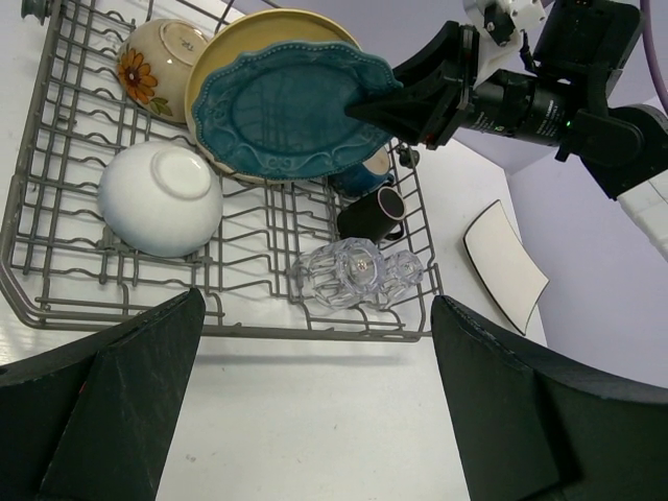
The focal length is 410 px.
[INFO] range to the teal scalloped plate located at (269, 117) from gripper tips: 306 millimeters.
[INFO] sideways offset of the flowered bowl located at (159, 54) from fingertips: Left: 178 millimeters.
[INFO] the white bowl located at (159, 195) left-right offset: Left: 149 millimeters.
